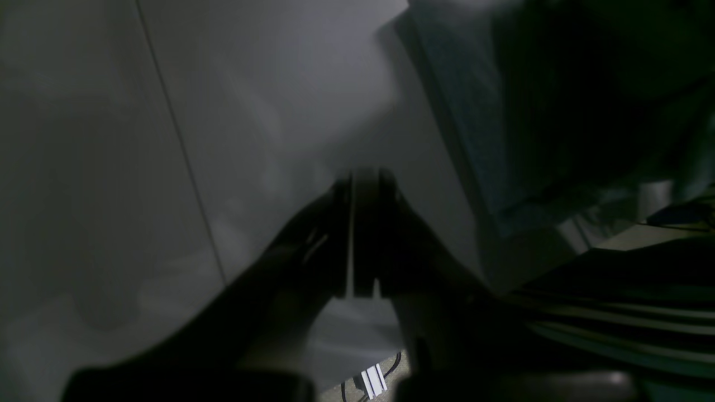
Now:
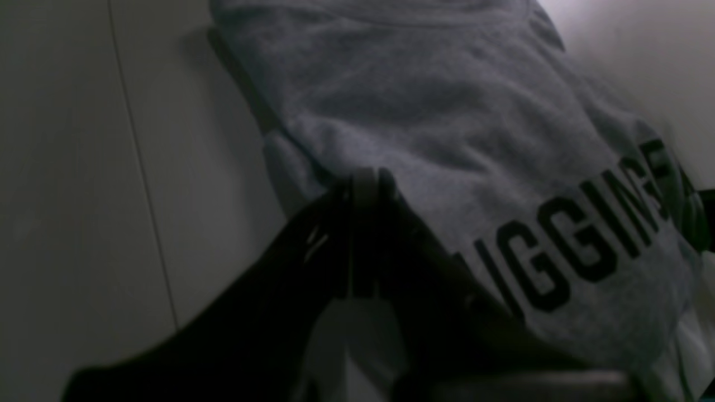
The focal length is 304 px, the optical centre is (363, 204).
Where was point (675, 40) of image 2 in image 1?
out of view
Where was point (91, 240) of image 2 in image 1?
[87, 24]
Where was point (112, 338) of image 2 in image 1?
[116, 109]
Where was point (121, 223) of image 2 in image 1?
[115, 14]
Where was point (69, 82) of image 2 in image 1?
out of view
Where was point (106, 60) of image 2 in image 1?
out of view
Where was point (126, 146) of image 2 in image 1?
out of view
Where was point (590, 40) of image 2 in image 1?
out of view
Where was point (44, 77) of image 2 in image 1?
out of view
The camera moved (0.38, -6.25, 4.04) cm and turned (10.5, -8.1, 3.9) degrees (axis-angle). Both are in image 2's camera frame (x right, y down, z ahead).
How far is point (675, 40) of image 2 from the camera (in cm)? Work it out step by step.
In image 1: out of view, so can't triangulate
Estimated depth ≈ 25.6 cm
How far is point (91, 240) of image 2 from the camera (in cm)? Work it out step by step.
In image 1: (87, 24)
Lens distortion: small
With the camera's turn undone = (87, 24) rotated by (-10.5, 8.1, -3.9) degrees = (166, 120)
Parallax in y = 120 - 240 = -120 px
Pixels from centre = 120 - 204 = -84 px
Depth = (focal length * move down - pixels from centre * move ahead) / parallax = (304 * (-6.25) - (-84) * 4.04) / (-120) = (-1900 - (-339.36)) / (-120) = -1560.64 / (-120) = 13.0 cm
